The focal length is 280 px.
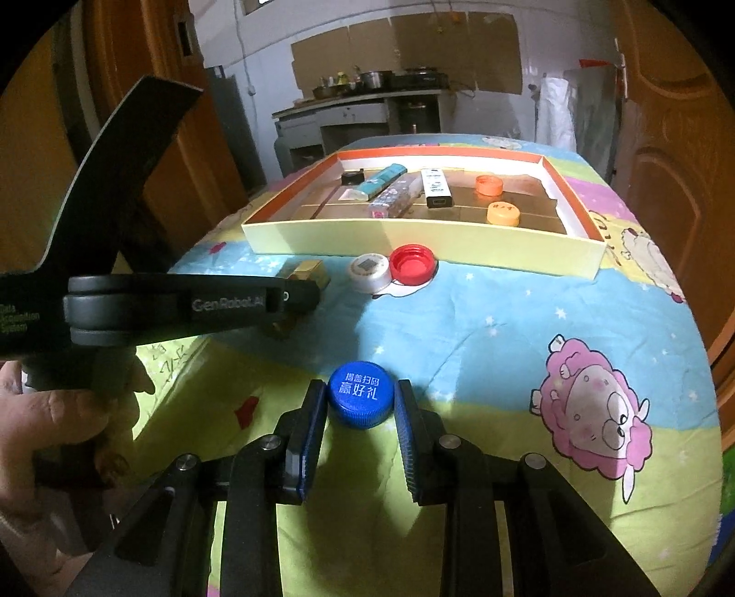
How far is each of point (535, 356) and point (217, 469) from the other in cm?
15.0

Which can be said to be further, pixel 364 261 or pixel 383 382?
pixel 364 261

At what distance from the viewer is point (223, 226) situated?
0.330 meters

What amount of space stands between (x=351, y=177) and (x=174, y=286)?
30.7 centimetres

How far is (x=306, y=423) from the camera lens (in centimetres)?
8.7

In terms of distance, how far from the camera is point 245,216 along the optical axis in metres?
0.333

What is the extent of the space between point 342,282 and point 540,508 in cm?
17.8

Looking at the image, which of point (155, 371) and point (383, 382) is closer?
point (383, 382)

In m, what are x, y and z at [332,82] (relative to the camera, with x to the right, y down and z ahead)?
(-0.232, -1.848, 1.694)

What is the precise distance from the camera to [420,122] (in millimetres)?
1438

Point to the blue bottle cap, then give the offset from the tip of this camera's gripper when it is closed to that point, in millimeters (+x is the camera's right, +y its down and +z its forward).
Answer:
(361,394), offset (-1, -3, -14)

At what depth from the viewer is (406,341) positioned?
15.3 centimetres

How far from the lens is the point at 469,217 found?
0.231 m

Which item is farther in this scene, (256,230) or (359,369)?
(256,230)

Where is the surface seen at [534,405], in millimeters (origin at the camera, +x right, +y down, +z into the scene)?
(81, 43, 111)

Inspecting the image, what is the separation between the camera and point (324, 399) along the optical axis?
0.361 feet

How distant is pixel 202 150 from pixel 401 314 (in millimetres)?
345

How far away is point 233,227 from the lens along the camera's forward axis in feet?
1.047
